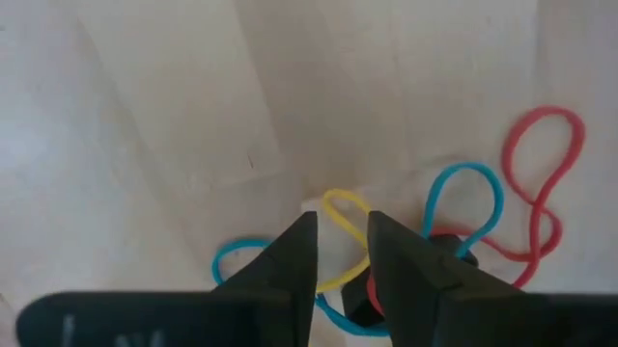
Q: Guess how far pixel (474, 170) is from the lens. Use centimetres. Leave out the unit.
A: 12.3
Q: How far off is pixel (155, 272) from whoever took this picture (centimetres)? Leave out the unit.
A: 13.9
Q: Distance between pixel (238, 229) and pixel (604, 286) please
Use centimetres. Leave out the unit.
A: 18.2
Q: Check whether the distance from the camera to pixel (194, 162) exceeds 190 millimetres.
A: No.
